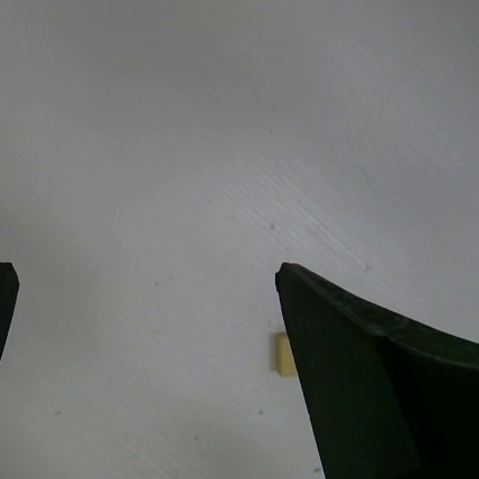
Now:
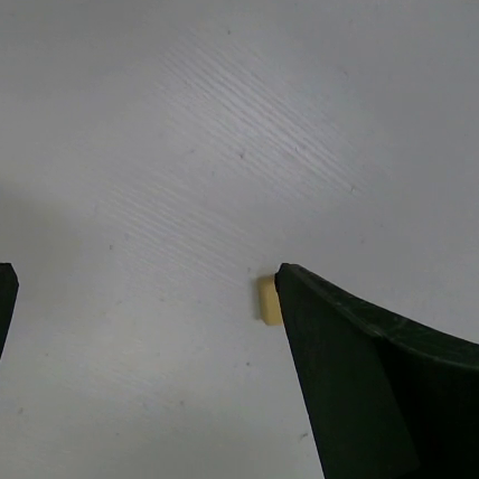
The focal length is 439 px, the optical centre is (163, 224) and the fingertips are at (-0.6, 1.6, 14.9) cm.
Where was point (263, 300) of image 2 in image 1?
[279, 353]
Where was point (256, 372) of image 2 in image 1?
[271, 420]
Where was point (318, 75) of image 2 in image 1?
[341, 170]
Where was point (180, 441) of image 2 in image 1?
[192, 476]
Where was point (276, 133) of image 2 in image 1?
[303, 212]
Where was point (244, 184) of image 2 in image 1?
[272, 250]
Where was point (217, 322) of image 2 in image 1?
[237, 367]
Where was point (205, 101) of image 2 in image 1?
[244, 177]
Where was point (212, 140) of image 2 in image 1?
[248, 210]
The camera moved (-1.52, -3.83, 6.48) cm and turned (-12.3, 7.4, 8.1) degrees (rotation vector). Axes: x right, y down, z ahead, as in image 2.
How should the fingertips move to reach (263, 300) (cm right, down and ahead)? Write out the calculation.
In image 1: (279, 353)
Lens distortion: small
With the camera's turn undone = (279, 353) rotated by (12.3, -7.4, -8.1) degrees = (227, 241)
Shift in y = 241 - 300 = -59 px
Pixels from centre = 241 - 224 = 17 px
Depth = (focal length × move down - pixels from centre × move ahead) / shift = (439 × (-3.83) - 17 × 6.48) / (-59) = (-1681.37 - 110.16) / (-59) = -1791.53 / (-59) = 30.4 cm
Right of the camera = (x - centre x) × depth / focal length = (263 - 163) × 30.4 / 439 = 6.9 cm
Down from the camera = (y - centre y) × depth / focal length = (300 - 224) × 30.4 / 439 = 5.3 cm
From the fingertips = (right, down, depth) - fingertips = (6.9, 5.3, 30.4) - (-0.6, 1.6, 14.9) = (7.5, 3.7, 15.5) cm
Between the fingers? no
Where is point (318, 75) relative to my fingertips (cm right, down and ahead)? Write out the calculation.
In image 1: (341, 170)
Lens distortion: small
With the camera's turn undone = (341, 170) rotated by (12.3, -7.4, -8.1) degrees = (270, 53)
Shift in x = 270 - 318 = -48 px
Pixels from centre = 270 - 163 = 107 px
Depth = (focal length × move right - pixels from centre × move ahead) / shift = (439 × (-1.52) - 107 × 6.48) / (-48) = (-667.28 - 693.36) / (-48) = -1360.64 / (-48) = 28.3 cm
Right of the camera = (x - centre x) × depth / focal length = (318 - 163) × 28.3 / 439 = 10.0 cm
Down from the camera = (y - centre y) × depth / focal length = (75 - 224) × 28.3 / 439 = -9.6 cm
From the fingertips = (right, down, depth) - fingertips = (10.0, -9.6, 28.3) - (-0.6, 1.6, 14.9) = (10.6, -11.2, 13.4) cm
Between the fingers? no
